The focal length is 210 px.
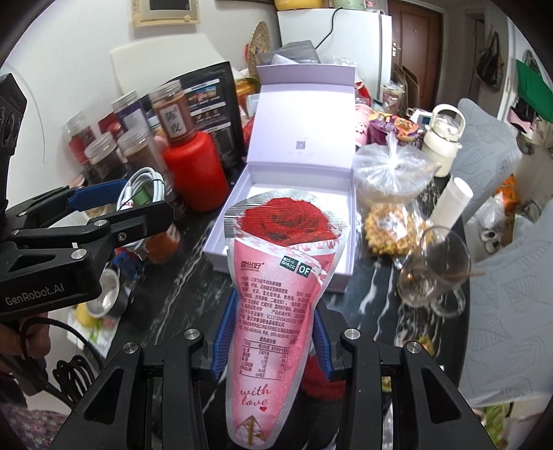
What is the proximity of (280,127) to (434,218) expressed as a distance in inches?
14.23

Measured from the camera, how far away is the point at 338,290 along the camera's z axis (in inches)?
11.97

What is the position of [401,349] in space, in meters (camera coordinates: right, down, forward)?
(0.052, 0.045, 0.065)

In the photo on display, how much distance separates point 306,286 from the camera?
103mm

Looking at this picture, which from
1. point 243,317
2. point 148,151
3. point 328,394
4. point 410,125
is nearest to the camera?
point 243,317

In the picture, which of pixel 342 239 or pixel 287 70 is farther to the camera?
pixel 287 70

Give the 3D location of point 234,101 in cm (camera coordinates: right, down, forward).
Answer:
(-7.9, -28.1, 37.7)

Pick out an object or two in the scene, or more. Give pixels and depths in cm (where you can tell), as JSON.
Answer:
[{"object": "kettle", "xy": [442, 135], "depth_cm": 33.7}, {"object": "pink rose-print pouch", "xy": [280, 277], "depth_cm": 10.5}, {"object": "glass mug", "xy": [432, 270]}, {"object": "cable", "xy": [138, 187]}, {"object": "white roll", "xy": [453, 204], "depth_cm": 25.7}, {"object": "bagged snack", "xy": [391, 228], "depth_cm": 30.5}]

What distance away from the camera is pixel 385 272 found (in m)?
0.312

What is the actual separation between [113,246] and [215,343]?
0.066 metres

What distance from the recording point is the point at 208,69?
318 millimetres

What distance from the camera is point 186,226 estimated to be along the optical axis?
1.396 ft

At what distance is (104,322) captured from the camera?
306mm

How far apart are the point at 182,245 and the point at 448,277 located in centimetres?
45.7

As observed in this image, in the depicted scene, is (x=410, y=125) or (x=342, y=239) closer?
(x=342, y=239)

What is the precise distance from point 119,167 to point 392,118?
0.625 metres

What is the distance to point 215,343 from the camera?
7.4cm

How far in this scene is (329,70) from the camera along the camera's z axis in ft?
1.153
